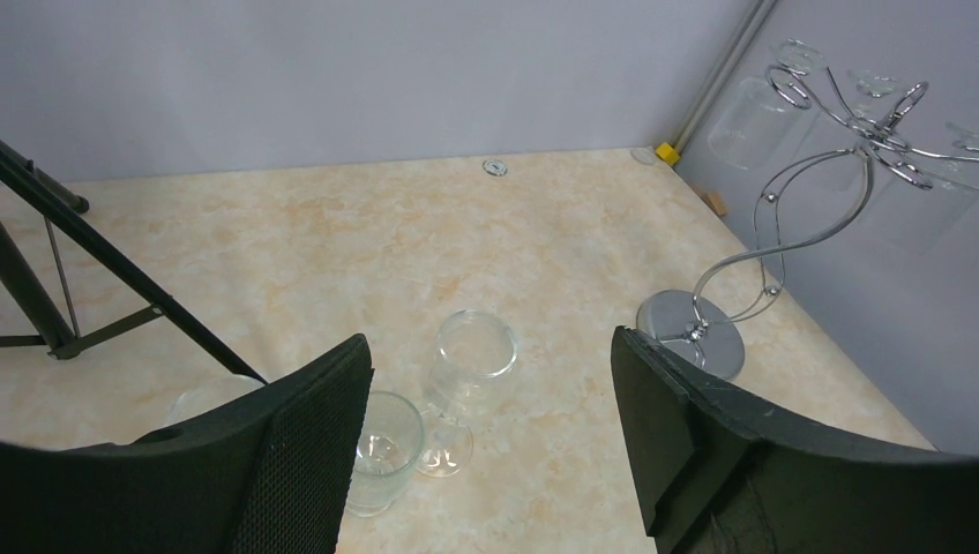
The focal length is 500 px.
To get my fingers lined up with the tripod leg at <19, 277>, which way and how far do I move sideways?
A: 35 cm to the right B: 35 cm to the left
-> B
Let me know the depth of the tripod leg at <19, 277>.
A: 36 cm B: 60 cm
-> A
